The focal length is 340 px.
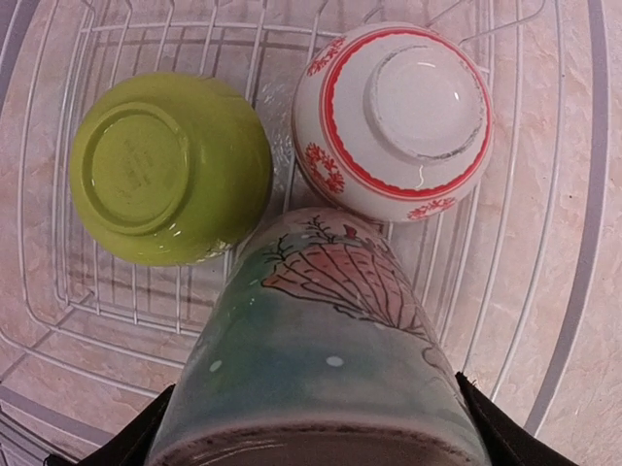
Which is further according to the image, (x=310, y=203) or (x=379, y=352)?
(x=310, y=203)

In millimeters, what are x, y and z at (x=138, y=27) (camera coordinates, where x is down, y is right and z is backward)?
(-146, -123, -192)

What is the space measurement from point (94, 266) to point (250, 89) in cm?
16.9

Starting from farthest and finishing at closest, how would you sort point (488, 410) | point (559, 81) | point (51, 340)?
point (51, 340)
point (559, 81)
point (488, 410)

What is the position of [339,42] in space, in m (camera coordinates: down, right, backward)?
(-0.089, 0.013, -0.143)

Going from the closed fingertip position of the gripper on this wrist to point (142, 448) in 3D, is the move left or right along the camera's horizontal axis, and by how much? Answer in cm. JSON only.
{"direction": "left", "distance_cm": 3.8}

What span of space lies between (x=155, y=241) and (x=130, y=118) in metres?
0.056

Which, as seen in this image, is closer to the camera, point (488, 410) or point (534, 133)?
point (488, 410)

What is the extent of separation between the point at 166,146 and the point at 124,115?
1.04 inches

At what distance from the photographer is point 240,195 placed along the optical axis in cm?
15.6

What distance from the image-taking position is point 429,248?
0.218 meters

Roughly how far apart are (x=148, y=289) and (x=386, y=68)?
0.671 ft

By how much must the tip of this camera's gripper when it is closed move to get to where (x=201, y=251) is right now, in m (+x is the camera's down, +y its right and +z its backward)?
(-0.042, -0.054, -0.065)

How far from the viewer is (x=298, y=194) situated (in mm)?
212

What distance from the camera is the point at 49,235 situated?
0.707 feet

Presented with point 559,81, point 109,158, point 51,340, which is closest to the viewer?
point 109,158

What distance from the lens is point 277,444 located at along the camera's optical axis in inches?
2.06

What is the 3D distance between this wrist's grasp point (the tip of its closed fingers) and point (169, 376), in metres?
0.186

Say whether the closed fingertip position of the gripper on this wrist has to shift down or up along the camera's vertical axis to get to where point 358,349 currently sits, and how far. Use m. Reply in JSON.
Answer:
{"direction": "up", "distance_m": 0.025}

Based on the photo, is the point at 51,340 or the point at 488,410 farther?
the point at 51,340

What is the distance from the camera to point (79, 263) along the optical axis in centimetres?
21.9

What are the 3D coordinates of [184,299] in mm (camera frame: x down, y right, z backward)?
(45, -88, -223)

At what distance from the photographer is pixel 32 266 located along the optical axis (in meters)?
0.220

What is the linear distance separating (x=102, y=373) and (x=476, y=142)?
30.9 cm

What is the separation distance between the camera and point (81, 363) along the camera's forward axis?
233mm

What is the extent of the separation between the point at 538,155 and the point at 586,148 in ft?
0.181

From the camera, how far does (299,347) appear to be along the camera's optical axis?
72 millimetres
